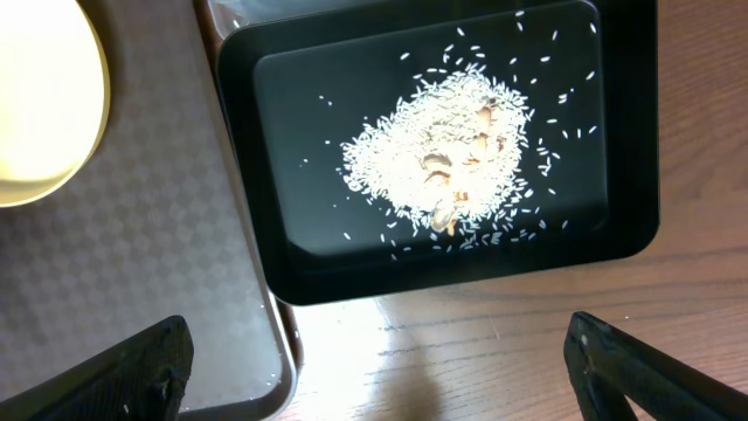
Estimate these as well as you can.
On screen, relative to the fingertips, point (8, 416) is lower.
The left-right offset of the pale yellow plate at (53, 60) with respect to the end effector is 23 cm to the left.
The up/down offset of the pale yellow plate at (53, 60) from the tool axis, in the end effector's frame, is 6 cm up.
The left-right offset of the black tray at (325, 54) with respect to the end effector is 3 cm to the left.
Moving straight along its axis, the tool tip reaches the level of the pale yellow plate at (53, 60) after 22 cm.
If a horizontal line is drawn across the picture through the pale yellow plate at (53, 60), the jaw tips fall below it.
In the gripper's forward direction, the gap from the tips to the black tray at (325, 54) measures 22 cm.
